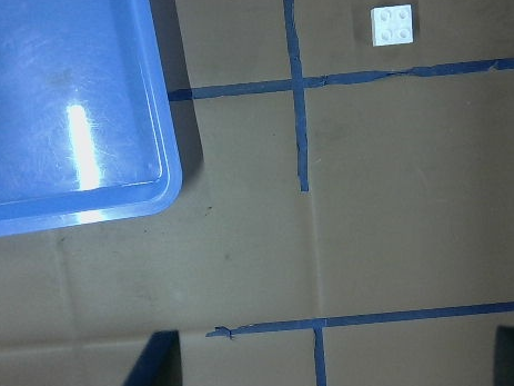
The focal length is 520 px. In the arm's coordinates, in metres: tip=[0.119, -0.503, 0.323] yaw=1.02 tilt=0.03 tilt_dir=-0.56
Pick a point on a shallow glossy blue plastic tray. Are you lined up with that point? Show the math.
Shallow glossy blue plastic tray: at (56, 126)
Spot straight below the gripper: (310, 165)
Offset right in the picture ≈ -0.234 m
Offset up in the picture ≈ 0.044 m
Picture right, in the arm's axes = (cos(yaw), sin(yaw)) = (cos(1.02), sin(1.02)) = (0.523, 0.852)
Picture up, in the arm's axes = (-sin(yaw), cos(yaw)) = (-0.852, 0.523)
Move = offset right × picture right + offset up × picture up = -0.234 × (0.523, 0.852) + 0.044 × (-0.852, 0.523) = (-0.160, -0.176) m
New position = tip + move = (0.119, -0.503) + (-0.160, -0.176) = (-0.041, -0.679) m
Length of the move = √((-0.160)² + (-0.176)²) = 0.238 m
Lined up (within 0.02 m)? 0.238 ≥ 0.02, so no
